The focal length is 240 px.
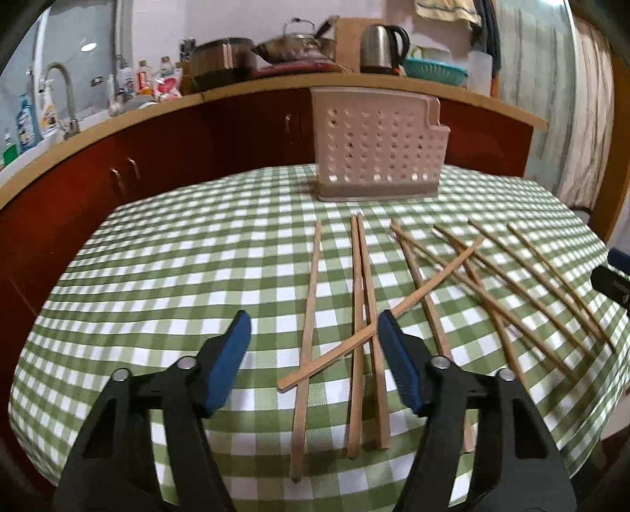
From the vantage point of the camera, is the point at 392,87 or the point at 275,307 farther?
the point at 392,87

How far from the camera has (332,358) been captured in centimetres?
14.0

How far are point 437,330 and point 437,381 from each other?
93 millimetres

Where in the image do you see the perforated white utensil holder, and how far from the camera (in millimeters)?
(378, 145), 265 millimeters

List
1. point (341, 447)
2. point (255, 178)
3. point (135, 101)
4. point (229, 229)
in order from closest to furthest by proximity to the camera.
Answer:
point (341, 447) → point (229, 229) → point (255, 178) → point (135, 101)

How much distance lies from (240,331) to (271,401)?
2.15 inches

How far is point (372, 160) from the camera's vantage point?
27.3 cm

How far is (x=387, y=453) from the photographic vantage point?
9.3 cm

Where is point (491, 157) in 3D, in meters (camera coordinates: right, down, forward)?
(0.523, -0.287, 0.539)

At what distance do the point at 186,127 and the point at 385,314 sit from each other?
81.7 centimetres

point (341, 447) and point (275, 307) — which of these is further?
point (275, 307)

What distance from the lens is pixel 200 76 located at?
67.5 centimetres

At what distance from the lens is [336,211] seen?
28.7 centimetres

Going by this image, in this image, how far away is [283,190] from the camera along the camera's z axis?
0.34 metres

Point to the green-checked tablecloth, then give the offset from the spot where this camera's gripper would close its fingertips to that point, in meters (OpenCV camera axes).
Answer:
[176, 252], offset (-0.151, -0.037, 0.104)

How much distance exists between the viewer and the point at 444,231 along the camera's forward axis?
0.24 m

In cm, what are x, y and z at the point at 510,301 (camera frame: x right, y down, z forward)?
(17.6, 4.2, 16.4)

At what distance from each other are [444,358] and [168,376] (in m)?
0.10

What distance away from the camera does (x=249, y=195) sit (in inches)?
13.26
